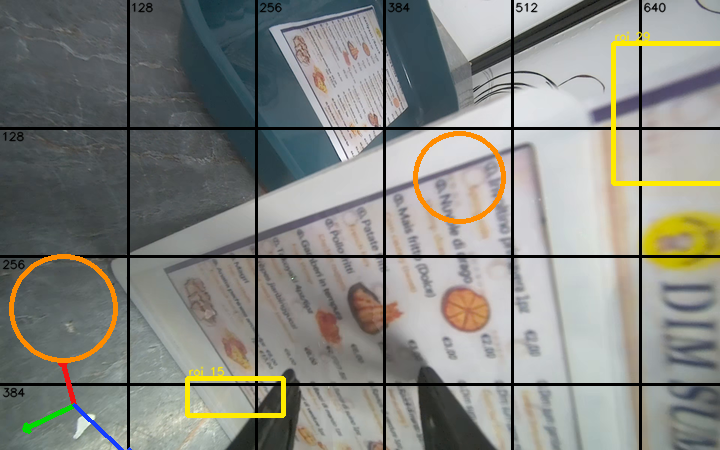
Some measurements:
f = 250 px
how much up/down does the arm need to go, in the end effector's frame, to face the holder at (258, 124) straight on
2.8 inches up.

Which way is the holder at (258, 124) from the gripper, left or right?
Left.

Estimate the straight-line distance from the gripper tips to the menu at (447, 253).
2.2 inches.

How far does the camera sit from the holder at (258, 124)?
5.9 inches.

